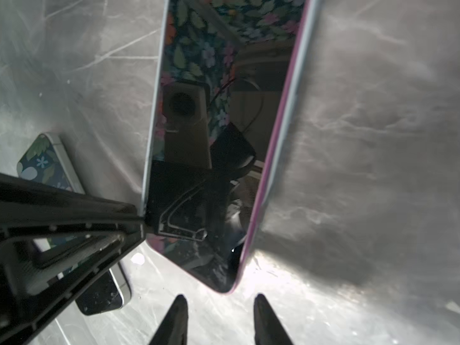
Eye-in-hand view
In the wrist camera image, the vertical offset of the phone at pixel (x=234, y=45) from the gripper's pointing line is 97 mm up.
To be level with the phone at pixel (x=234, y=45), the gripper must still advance 60 mm.
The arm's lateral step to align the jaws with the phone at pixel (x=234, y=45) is 10 mm to the right.
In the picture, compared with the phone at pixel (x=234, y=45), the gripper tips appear lower.
